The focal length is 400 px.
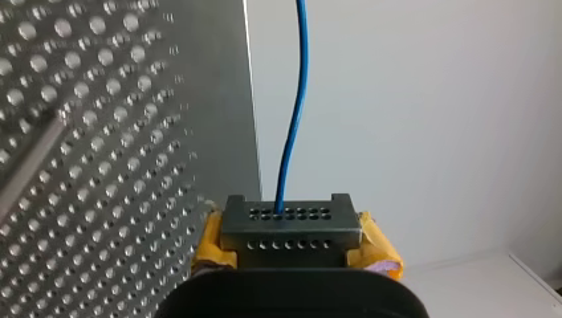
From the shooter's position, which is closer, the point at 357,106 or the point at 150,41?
the point at 150,41

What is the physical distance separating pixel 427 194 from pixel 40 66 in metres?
1.223

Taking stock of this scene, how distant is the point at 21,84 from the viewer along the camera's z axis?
25.5 cm

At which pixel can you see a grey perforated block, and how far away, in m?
(289,229), 0.118 m

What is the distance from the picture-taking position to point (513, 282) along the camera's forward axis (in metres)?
1.364

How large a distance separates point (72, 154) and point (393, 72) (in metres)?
0.937

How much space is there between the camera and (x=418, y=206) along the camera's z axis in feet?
4.303

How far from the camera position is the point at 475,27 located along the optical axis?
1.078 meters

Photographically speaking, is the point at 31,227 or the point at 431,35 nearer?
the point at 31,227

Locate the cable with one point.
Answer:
(292,133)

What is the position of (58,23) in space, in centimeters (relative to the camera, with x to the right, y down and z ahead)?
(-13.6, -9.0, 24.4)

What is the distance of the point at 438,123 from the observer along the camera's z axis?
1182 millimetres

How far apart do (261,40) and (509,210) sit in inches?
42.33

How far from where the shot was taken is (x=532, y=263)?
1597 millimetres

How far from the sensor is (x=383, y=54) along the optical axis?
104.1 centimetres

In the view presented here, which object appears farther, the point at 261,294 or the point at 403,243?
the point at 403,243

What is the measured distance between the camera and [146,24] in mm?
255

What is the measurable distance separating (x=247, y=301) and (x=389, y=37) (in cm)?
105.1

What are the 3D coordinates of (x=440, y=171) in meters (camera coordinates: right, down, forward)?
(0.500, 0.004, 1.267)
